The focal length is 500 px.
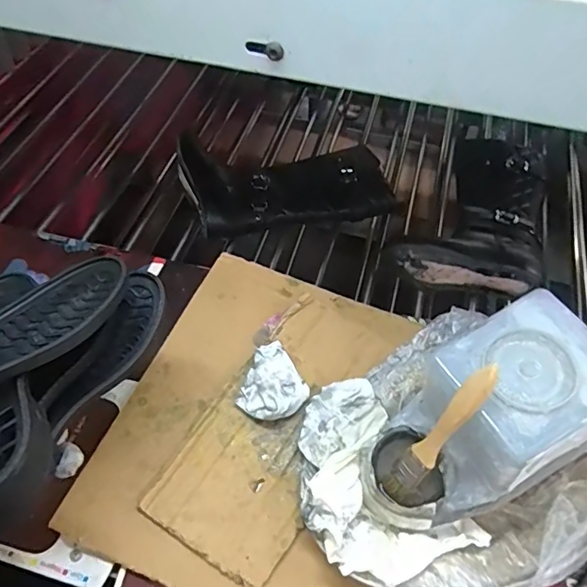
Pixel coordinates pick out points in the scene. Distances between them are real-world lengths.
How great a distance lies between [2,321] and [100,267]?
76 millimetres

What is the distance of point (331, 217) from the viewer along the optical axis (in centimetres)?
68.9

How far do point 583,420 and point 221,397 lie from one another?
29.7 centimetres

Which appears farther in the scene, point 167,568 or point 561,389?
point 167,568

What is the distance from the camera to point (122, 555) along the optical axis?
1.315 ft

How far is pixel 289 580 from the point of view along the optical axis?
394 mm

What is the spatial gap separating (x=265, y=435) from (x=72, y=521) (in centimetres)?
17.5

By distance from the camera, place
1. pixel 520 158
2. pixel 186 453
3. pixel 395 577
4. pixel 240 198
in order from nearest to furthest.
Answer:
pixel 395 577, pixel 186 453, pixel 240 198, pixel 520 158

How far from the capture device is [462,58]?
323 mm

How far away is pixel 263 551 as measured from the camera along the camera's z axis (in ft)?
1.315

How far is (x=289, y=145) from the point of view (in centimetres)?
127.8

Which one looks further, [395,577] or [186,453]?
[186,453]

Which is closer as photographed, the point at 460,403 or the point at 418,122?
the point at 460,403

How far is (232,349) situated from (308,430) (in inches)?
4.74

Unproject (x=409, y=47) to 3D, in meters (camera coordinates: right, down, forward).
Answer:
(0.076, -0.162, 0.326)

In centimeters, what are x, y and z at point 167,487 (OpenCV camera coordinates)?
(-10.7, 16.5, 42.2)

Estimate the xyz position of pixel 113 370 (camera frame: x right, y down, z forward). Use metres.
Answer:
(-0.132, 0.056, 0.366)

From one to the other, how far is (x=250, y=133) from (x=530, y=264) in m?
0.854

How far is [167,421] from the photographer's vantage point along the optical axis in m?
0.462

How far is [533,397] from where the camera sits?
34.3 cm

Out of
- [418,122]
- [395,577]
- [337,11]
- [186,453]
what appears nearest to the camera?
[337,11]

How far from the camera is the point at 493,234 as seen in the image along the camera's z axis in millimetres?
626

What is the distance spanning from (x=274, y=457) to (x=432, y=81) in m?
0.331
